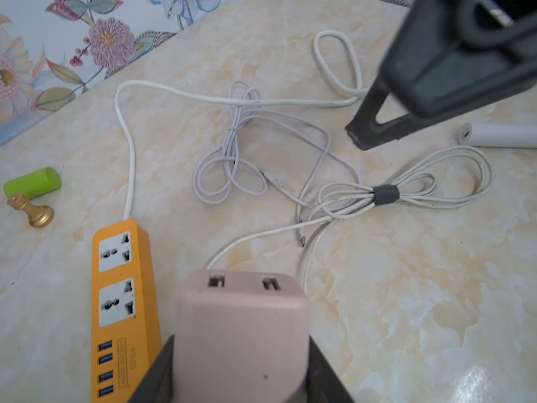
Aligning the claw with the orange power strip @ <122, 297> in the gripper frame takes 11 centimetres to the left and 9 centimetres down.
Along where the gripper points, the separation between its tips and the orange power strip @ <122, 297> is 11 centimetres.
